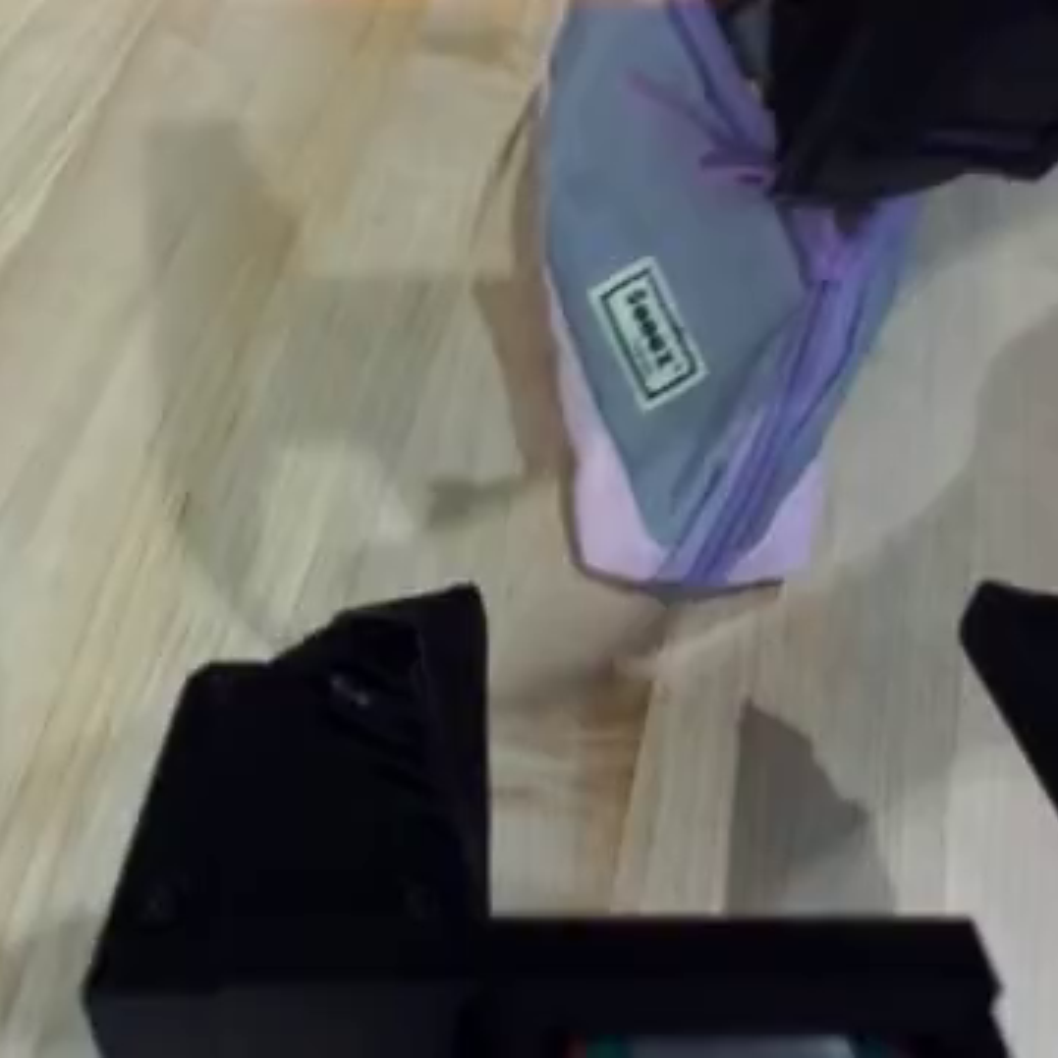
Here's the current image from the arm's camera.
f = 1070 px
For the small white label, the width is 0.8 inches.
